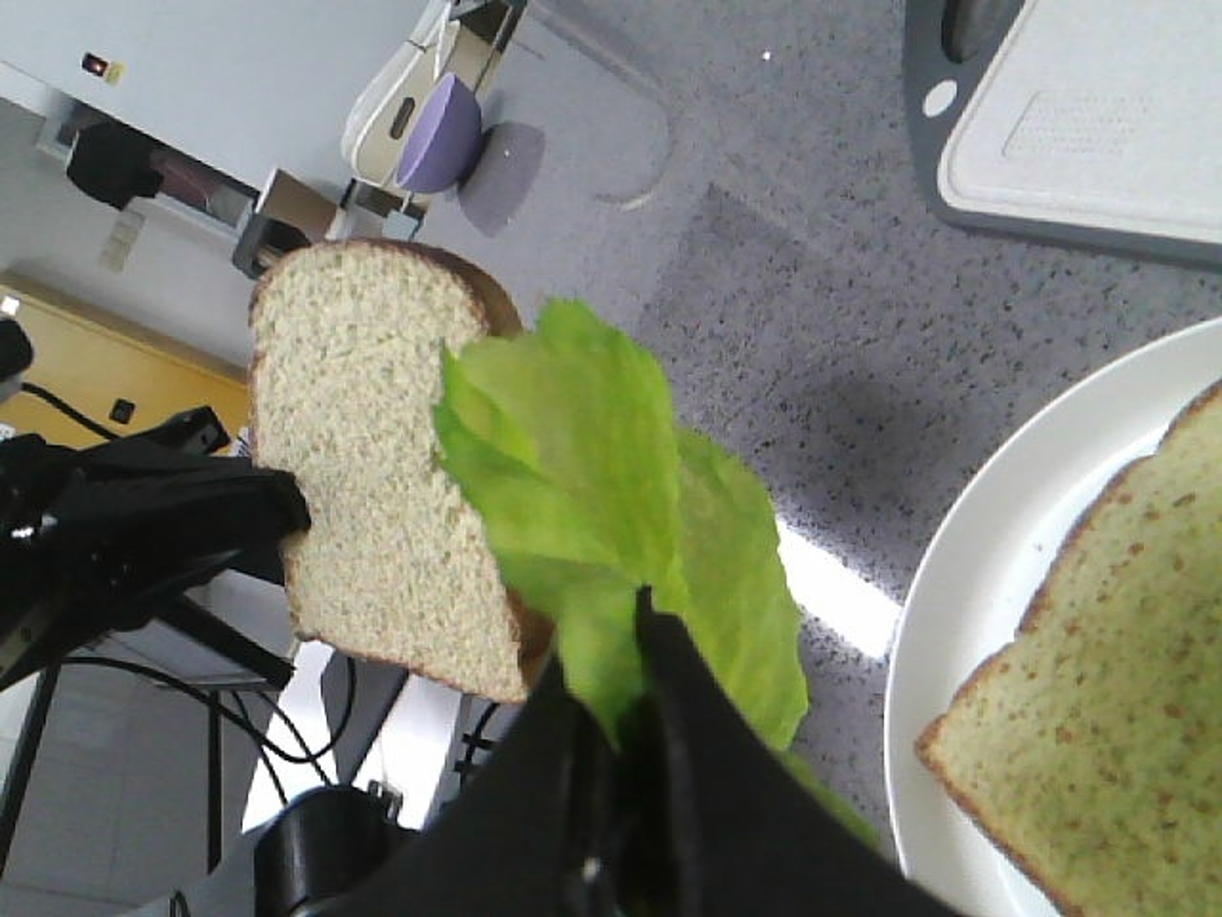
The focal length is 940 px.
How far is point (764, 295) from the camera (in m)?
0.441
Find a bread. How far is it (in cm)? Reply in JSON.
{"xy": [392, 577], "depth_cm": 30.5}
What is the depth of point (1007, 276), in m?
0.323
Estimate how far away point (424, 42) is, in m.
1.311
